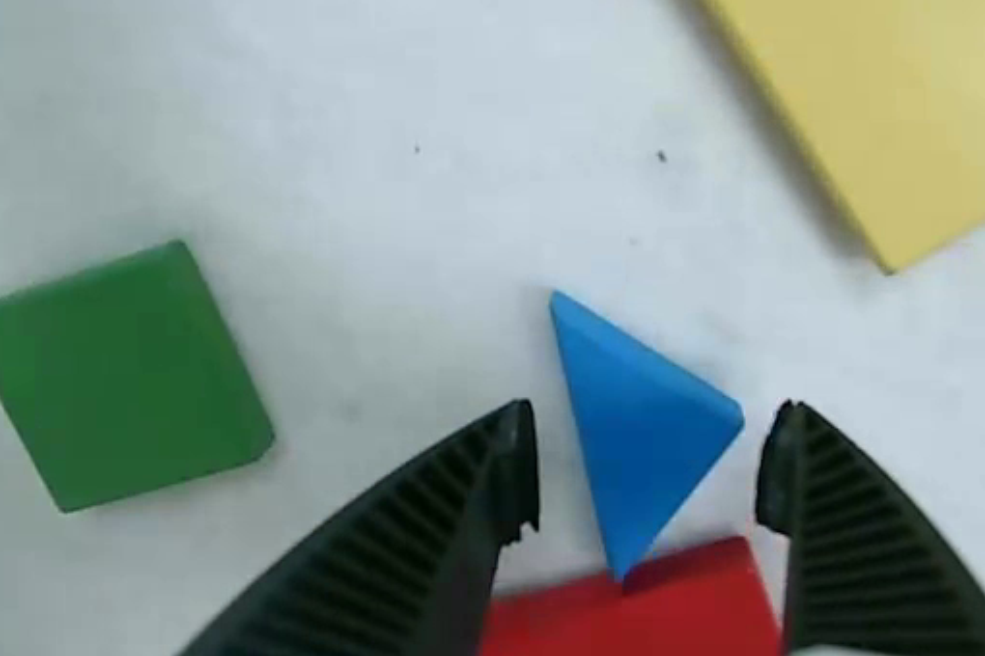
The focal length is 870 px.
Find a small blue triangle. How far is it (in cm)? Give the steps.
Position in the image: (640, 411)
Opposite edges: (578, 437), (737, 401)
Span in pixels = sqrt((737 - 578)^2 + (437 - 401)^2) = 163 px
Actual span: about 2.4 cm
Distance = focal length * actual span / span in pixels = 870 * 2.4 / 163 = 12.8 cm
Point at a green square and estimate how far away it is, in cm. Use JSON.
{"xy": [114, 371], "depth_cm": 13.1}
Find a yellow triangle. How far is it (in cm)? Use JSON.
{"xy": [908, 37], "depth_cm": 11.2}
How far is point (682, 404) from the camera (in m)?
0.13
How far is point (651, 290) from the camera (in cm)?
13.1
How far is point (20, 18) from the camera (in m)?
0.12
